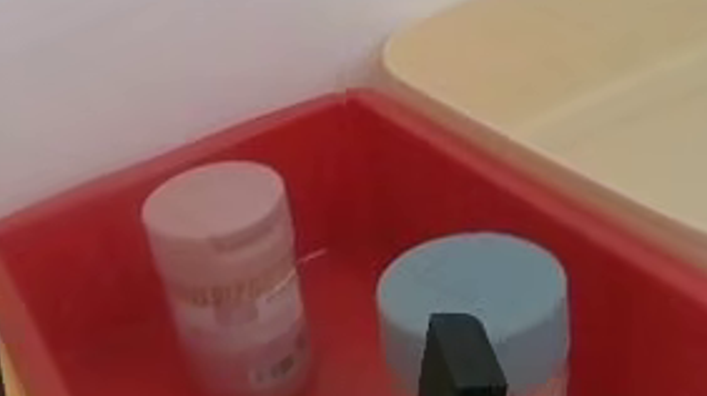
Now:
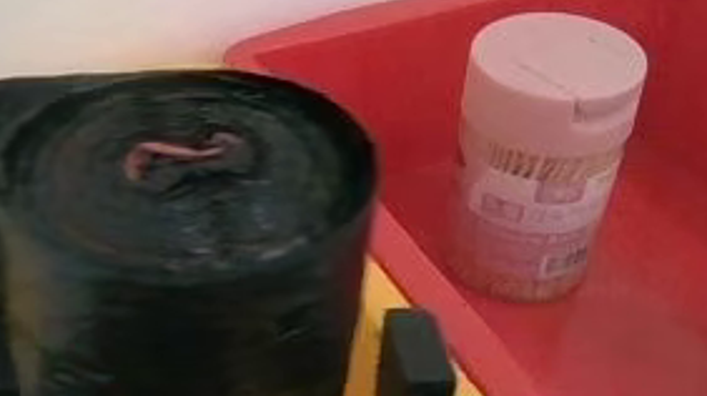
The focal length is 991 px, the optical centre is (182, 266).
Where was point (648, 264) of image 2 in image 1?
[371, 362]
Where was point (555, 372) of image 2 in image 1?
out of view
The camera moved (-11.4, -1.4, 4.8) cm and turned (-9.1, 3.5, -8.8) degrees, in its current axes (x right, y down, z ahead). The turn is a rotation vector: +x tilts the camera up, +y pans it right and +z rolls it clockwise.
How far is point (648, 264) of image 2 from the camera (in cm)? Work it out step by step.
Match in image 1: (371, 362)
Lens distortion: small
Without the rotation = (371, 362) rotated by (9.1, -3.5, 8.8) degrees = (304, 227)
Shift in x = 304 - 648 = -344 px
Pixels from centre = 304 - 182 = 122 px
Depth = (focal length * move right - pixels from centre * move ahead) / shift = (991 * (-11.4) - 122 * 4.8) / (-344) = (-11297.4 - 585.6) / (-344) = -11883 / (-344) = 34.5 cm
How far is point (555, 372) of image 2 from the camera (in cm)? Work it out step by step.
Match in image 1: out of view, so can't triangulate
Depth ~ 30.7 cm
